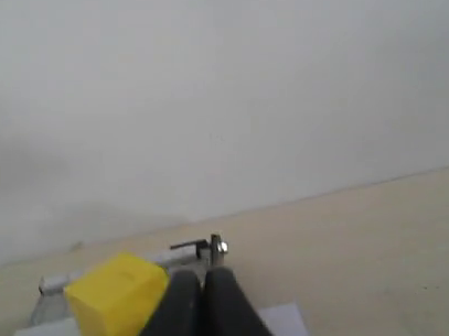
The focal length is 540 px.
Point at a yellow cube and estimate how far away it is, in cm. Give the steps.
Pixel: (114, 299)
Endpoints: (80, 333), (151, 263)
Apparent size = sqrt((151 - 80)^2 + (333 - 263)^2) = 100 px
True size ≈ 8.0 cm
Depth = focal length * true size / apparent size = 540 * 8.0 / 100 = 43.2 cm
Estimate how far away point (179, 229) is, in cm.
69.5
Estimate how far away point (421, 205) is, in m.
0.606
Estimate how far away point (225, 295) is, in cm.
10.2
